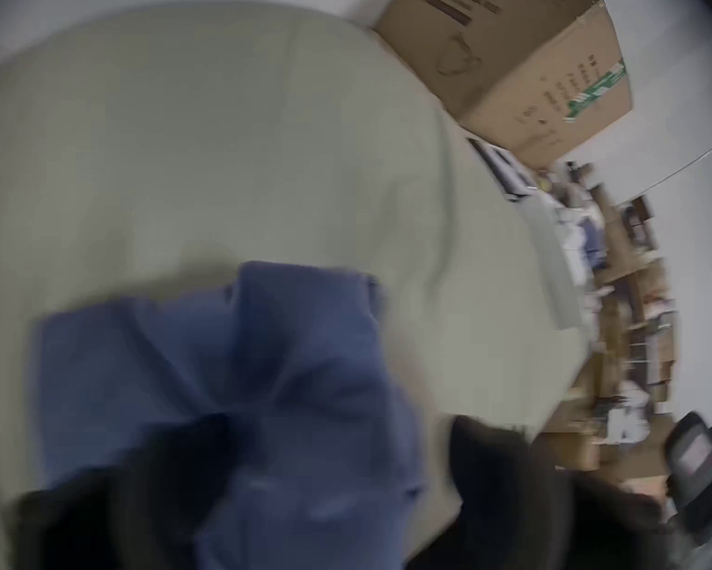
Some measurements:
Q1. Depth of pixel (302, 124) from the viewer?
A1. About 24.3cm

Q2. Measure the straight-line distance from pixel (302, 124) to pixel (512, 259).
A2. About 33.6cm

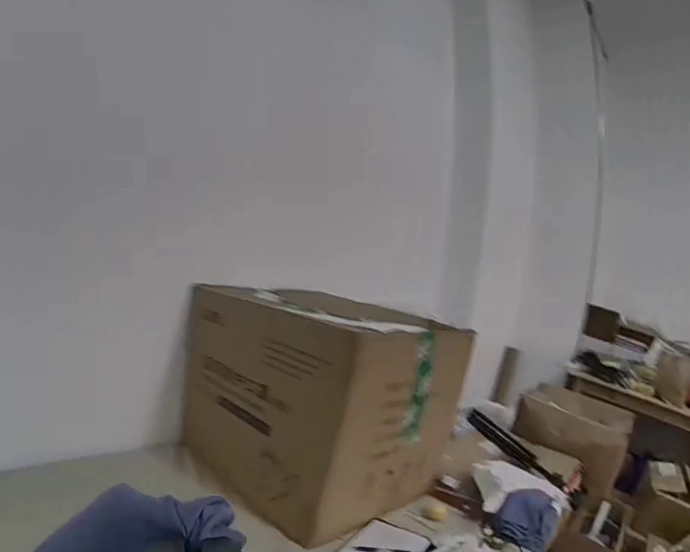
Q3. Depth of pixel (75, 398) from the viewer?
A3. About 95.5cm

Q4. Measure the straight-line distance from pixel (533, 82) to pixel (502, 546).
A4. About 270.1cm

